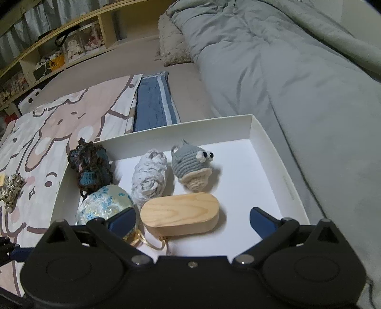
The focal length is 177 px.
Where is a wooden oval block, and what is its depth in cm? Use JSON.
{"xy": [181, 214], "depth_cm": 19.1}
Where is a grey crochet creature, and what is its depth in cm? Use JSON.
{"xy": [190, 164], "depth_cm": 21.7}
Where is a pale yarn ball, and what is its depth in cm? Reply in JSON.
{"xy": [150, 176], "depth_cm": 21.5}
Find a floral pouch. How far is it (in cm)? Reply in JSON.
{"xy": [105, 204], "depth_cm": 20.7}
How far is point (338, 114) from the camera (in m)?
0.153
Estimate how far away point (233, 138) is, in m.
0.294
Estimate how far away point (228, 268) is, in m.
0.051
